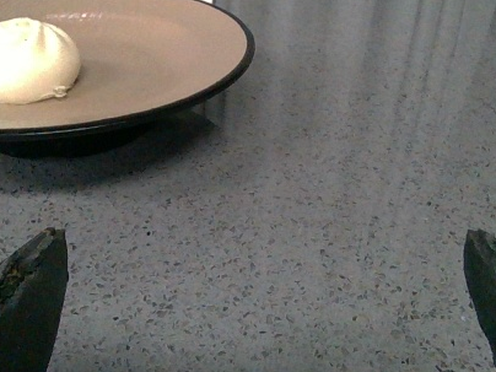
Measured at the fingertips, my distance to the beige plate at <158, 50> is 245 mm.
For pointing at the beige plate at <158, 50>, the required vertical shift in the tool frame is down.
